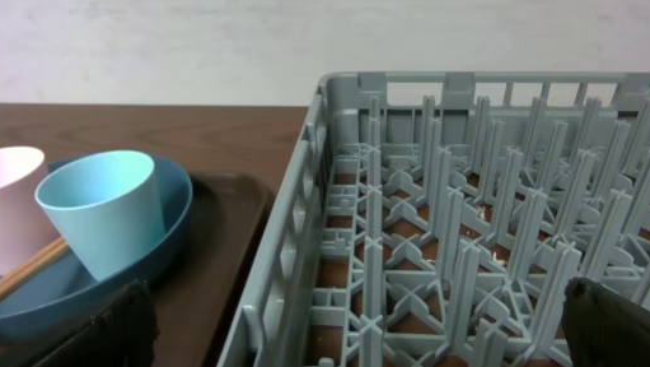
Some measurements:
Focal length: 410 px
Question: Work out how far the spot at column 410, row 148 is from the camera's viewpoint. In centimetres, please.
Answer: 47.6 cm

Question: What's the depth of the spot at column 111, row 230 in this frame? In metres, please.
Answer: 0.289 m

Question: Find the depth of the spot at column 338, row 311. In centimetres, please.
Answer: 29.2 cm

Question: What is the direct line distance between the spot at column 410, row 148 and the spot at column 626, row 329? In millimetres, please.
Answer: 412 mm

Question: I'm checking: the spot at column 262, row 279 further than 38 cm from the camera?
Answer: no

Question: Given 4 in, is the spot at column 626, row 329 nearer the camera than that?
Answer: yes

